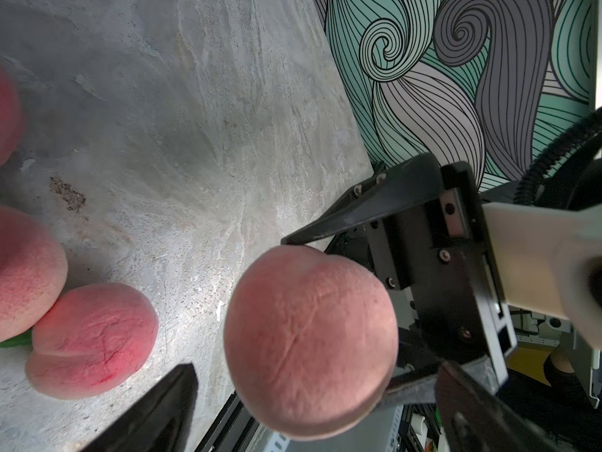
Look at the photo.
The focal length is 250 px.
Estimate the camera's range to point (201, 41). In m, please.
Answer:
approximately 0.322 metres
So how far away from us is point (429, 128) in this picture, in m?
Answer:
approximately 0.591 metres
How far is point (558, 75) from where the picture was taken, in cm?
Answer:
approximately 43.6 centimetres
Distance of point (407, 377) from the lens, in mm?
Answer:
approximately 123 millimetres
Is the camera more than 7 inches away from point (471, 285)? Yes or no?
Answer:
no
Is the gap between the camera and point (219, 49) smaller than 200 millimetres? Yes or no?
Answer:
no
